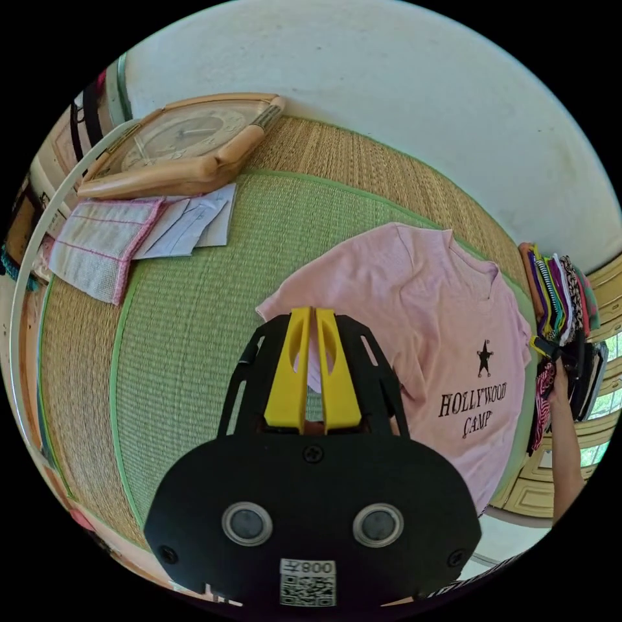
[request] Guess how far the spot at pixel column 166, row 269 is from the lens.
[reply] Depth: 20.1 cm.
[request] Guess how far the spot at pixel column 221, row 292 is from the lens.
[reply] Depth: 21.4 cm.
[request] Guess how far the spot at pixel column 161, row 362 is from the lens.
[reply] Depth: 17.7 cm.
